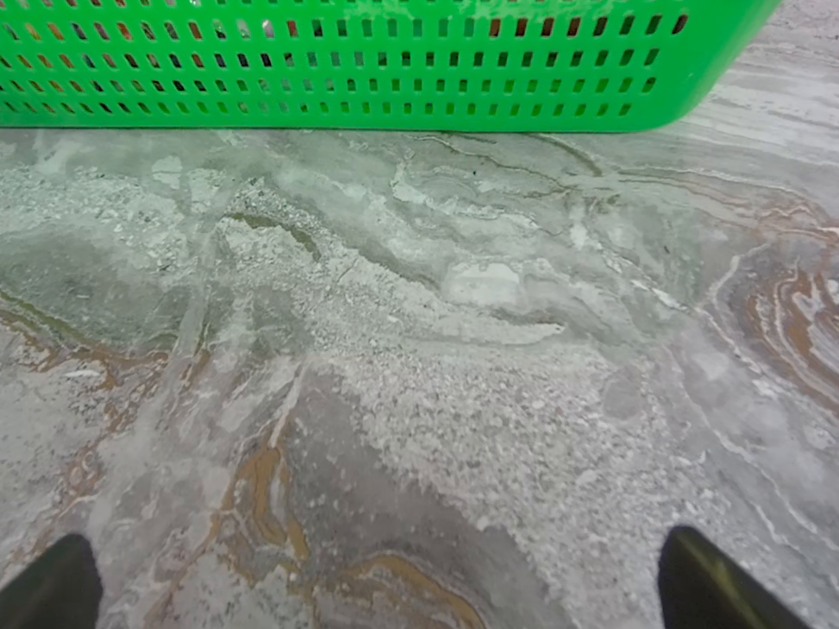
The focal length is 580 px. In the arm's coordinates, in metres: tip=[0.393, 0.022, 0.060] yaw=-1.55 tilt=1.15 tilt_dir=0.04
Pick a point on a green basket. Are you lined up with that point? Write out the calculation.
Green basket: at (463, 5)
Where the gripper would land if it went straight down: (386, 607)
Gap right in the picture: about 0.024 m
Gap up in the picture: about 0.123 m
Picture right, in the arm's axes = (cos(yaw), sin(yaw)) = (cos(-1.55), sin(-1.55)) = (0.021, -1.000)
Picture up, in the arm's axes = (-sin(yaw), cos(yaw)) = (1.000, 0.021)
Move = gap right * picture right + gap up * picture up = 0.024 * (0.021, -1.000) + 0.123 * (1.000, 0.021) = (0.124, -0.021) m
Target = tip + move = (0.393, 0.022) + (0.124, -0.021) = (0.517, 0.001) m
Length of the move = sqrt(0.124^2 + (-0.021)^2) = 0.126 m
Lined up (within 0.02 m)? 0.126 >= 0.02, so no
